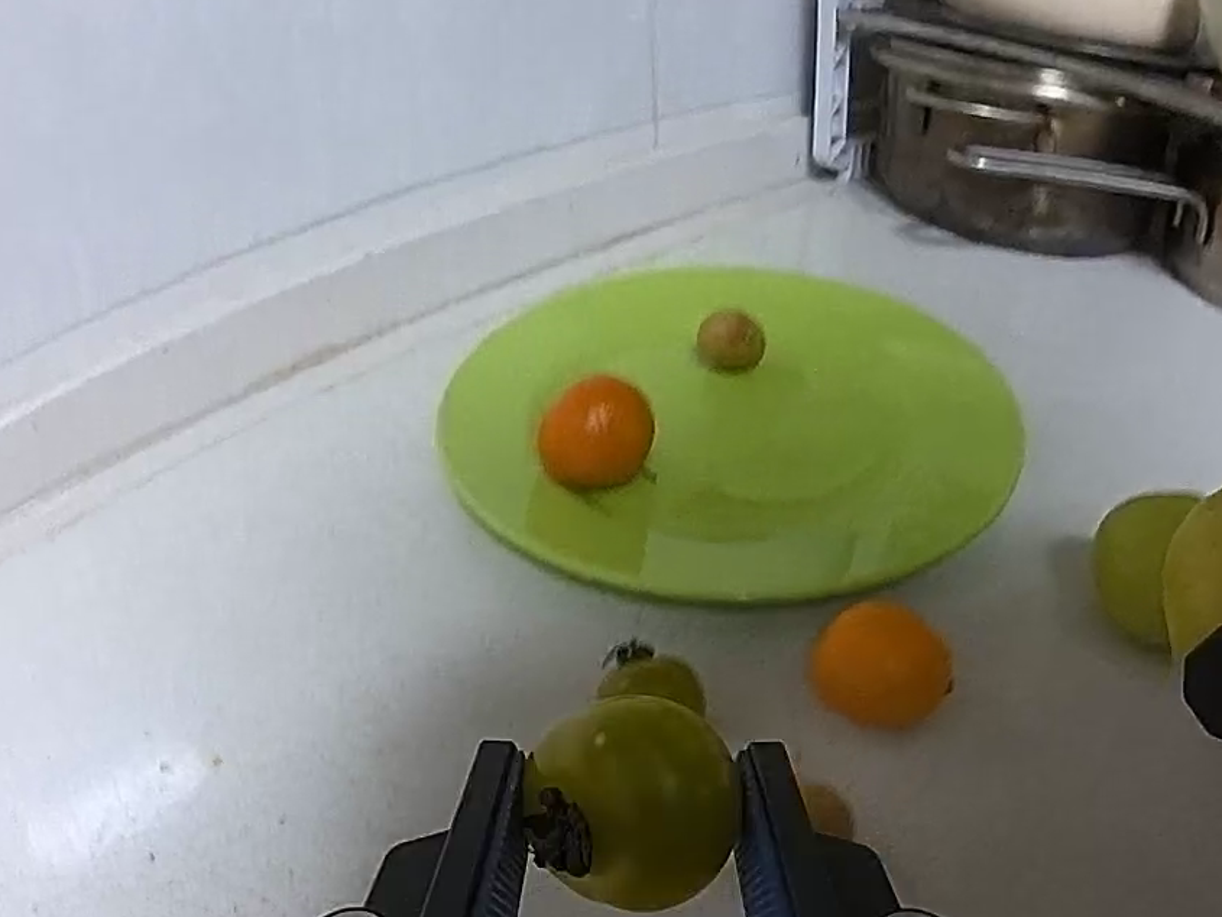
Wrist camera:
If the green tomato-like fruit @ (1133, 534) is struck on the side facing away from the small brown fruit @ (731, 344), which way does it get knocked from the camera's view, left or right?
left
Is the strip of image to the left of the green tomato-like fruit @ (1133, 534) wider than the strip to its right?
yes
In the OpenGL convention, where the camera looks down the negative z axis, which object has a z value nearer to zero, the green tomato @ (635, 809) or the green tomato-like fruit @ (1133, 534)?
the green tomato
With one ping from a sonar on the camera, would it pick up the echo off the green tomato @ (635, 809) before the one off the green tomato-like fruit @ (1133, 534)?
yes
